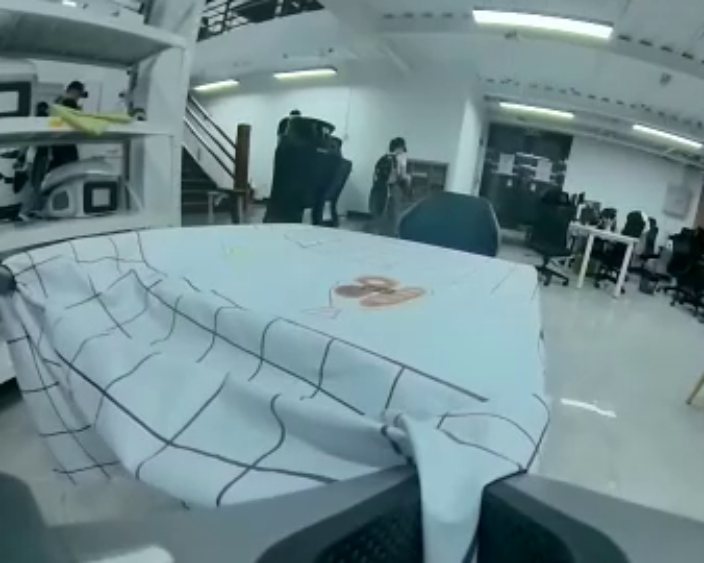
Which is closer: pixel <225, 51>, pixel <675, 420>?
pixel <675, 420>

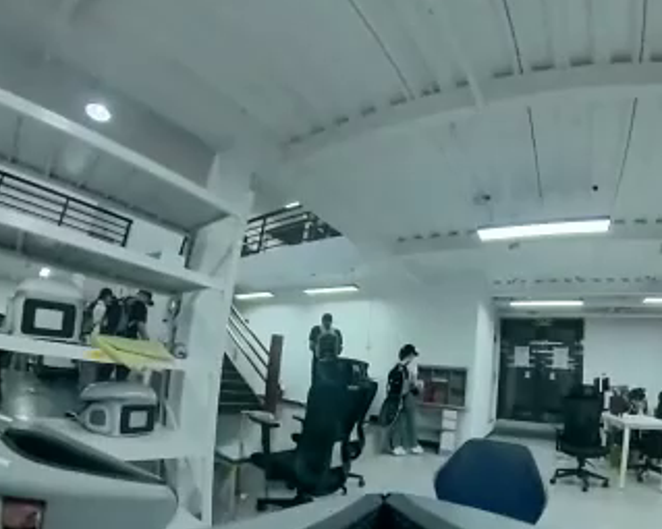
Which is closer: pixel <526, 183>, pixel <115, 447>?
pixel <115, 447>

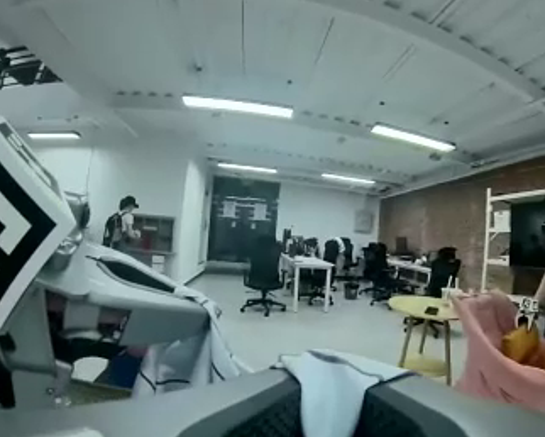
Which is closer: pixel <151, 193>, pixel <451, 114>?
pixel <451, 114>

